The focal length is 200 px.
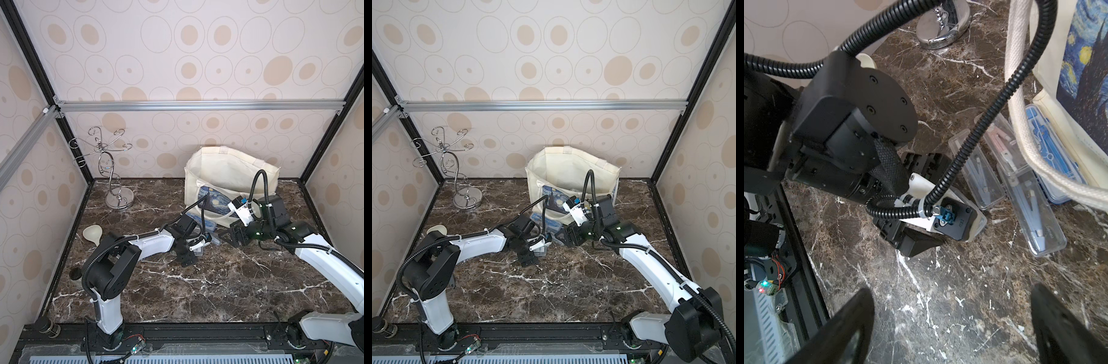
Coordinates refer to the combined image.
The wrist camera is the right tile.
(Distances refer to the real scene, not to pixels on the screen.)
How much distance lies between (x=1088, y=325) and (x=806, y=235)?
49.7cm

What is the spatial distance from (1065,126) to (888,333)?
387mm

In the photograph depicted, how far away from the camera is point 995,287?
0.262 meters

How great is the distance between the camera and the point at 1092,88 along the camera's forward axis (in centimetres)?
17.8

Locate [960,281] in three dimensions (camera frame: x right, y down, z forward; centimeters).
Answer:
(5.1, 13.1, 28.5)

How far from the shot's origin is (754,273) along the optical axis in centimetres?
46.7

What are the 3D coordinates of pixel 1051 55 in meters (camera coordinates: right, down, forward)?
(0.146, -0.137, 0.217)

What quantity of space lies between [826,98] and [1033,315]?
0.154m

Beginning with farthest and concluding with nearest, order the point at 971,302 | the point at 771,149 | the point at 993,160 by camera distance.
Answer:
the point at 993,160, the point at 971,302, the point at 771,149

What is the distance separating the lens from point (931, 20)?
1.687ft

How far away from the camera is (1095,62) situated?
0.540 ft

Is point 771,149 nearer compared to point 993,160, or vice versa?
point 771,149

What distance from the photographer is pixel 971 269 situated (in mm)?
284

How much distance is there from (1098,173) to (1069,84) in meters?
0.113

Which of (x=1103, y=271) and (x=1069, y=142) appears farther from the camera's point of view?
(x=1069, y=142)

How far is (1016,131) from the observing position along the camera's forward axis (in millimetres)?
188

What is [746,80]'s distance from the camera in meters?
0.164
